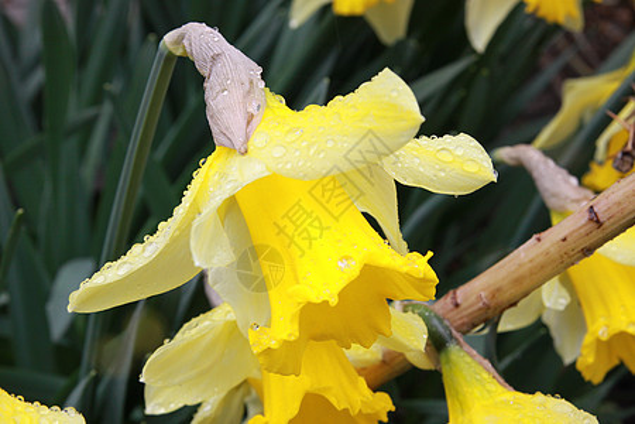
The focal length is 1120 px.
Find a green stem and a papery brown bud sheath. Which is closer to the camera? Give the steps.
Green stem: at (130, 184), depth ≈ 26.2 cm
Papery brown bud sheath: at (223, 82), depth ≈ 21.8 cm
Depths: 21.8 < 26.2
Answer: papery brown bud sheath
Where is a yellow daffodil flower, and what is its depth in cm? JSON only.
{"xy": [302, 222], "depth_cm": 21.3}
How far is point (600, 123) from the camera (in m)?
0.343
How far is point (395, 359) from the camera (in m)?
0.252
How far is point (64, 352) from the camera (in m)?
0.357
